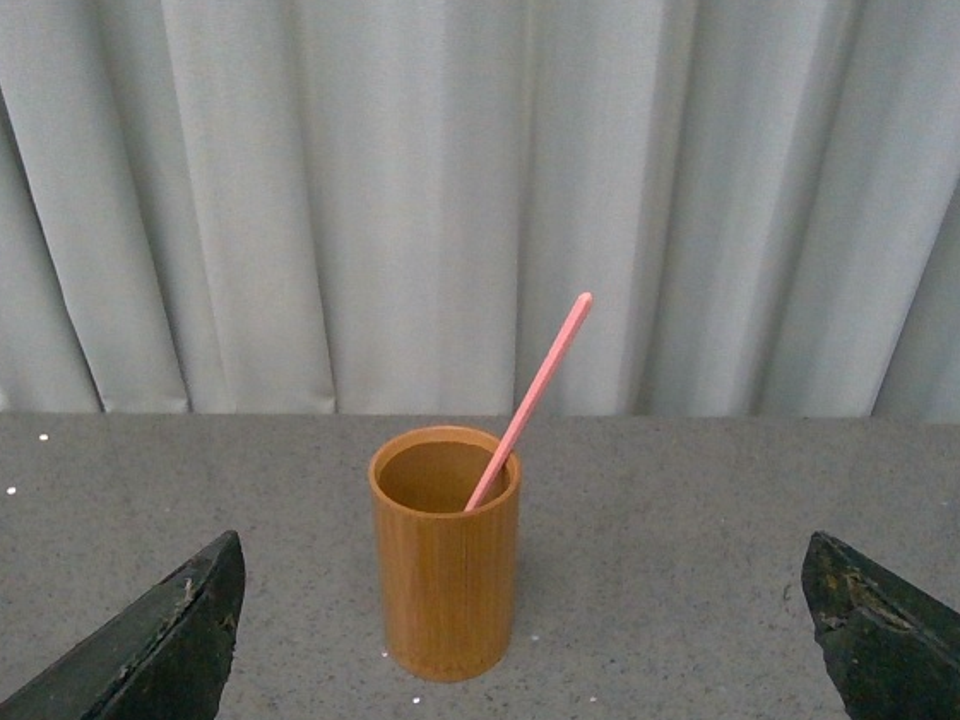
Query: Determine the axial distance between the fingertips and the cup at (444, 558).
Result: 18.5 cm from the fingertips.
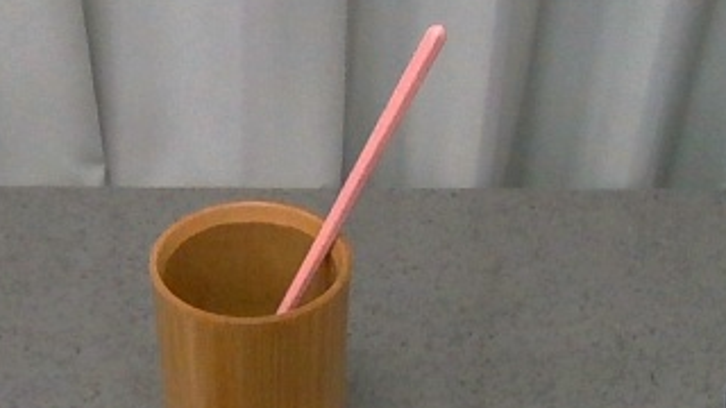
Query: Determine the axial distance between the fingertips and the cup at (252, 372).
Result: 18.6 cm from the fingertips.
